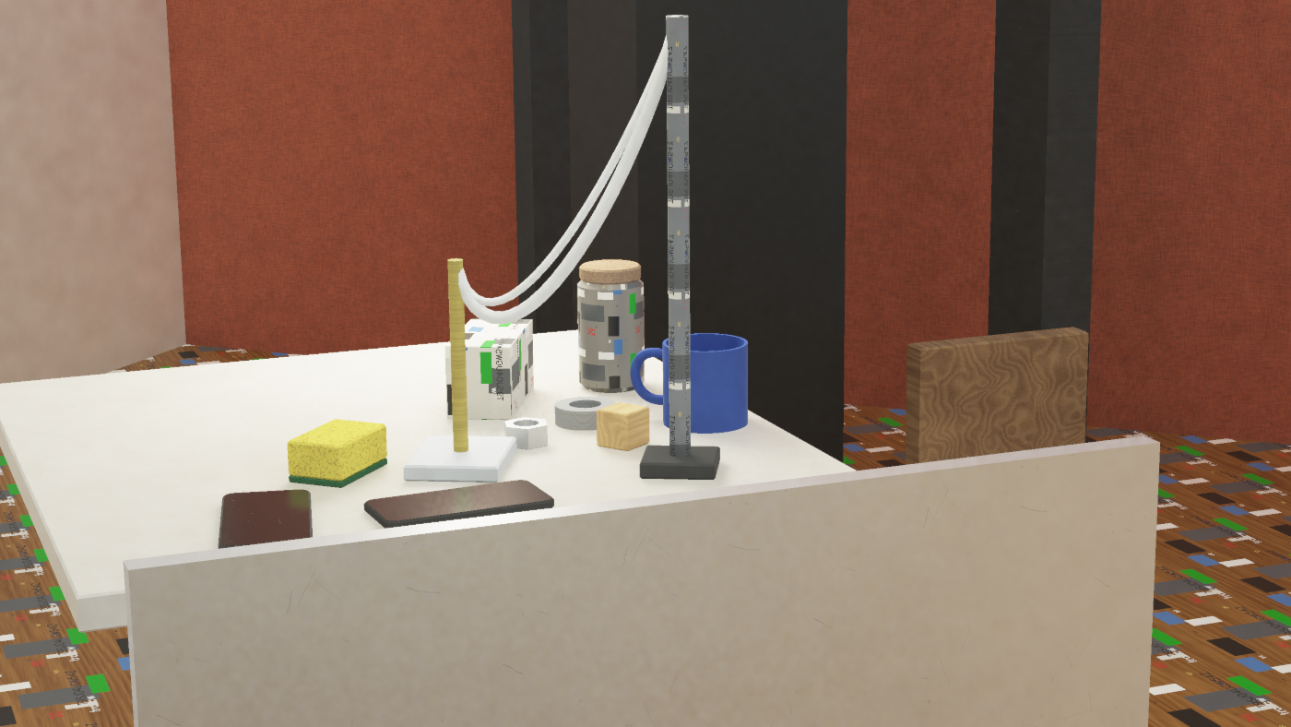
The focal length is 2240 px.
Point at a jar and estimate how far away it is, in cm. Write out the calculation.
Position in the image: (609, 324)
Opposite edges: (578, 326), (644, 325)
Apparent size = sqrt((644 - 578)**2 + (326 - 325)**2) = 66 px
True size ~ 6.7 cm
Depth = focal length * true size / apparent size = 2240 * 6.7 / 66 = 227.4 cm
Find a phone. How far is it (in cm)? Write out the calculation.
Position in the image: (265, 518)
Opposite edges: (220, 521), (311, 515)
Apparent size = sqrt((311 - 220)**2 + (521 - 515)**2) = 91 px
True size ~ 7.5 cm
Depth = focal length * true size / apparent size = 2240 * 7.5 / 91 = 184.6 cm
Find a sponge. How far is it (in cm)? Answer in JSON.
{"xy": [337, 453], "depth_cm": 198.3}
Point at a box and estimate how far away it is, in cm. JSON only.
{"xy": [495, 368], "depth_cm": 220.6}
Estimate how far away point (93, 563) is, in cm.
179.0
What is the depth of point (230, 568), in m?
1.358
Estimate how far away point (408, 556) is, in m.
1.399
